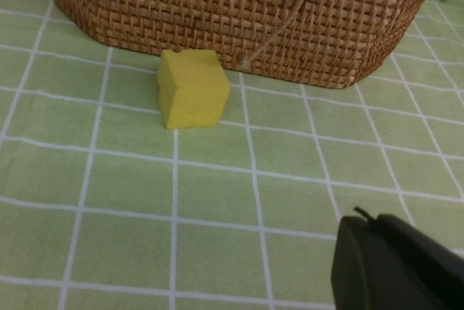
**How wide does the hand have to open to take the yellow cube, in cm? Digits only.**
4

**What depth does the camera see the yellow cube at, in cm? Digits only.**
27

